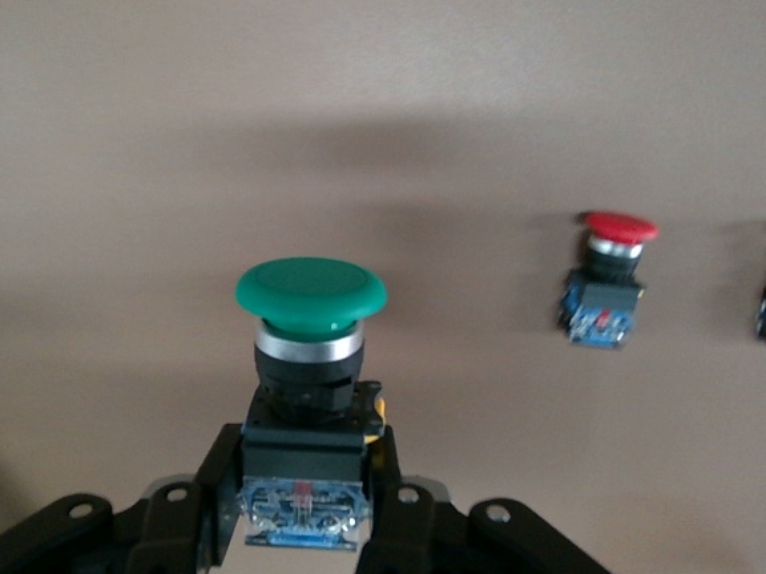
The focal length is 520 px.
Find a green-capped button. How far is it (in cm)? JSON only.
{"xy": [311, 299], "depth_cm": 13.0}
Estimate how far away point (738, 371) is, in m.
0.337
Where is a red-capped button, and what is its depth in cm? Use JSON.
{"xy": [611, 226], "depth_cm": 29.2}
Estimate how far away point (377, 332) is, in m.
0.355
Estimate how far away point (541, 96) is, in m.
0.298
